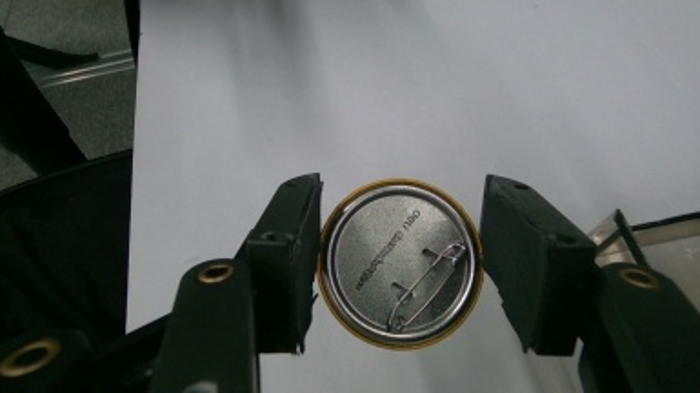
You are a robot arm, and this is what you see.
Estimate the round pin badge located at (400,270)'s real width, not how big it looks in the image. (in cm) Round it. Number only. 3
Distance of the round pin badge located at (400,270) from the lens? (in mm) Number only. 85
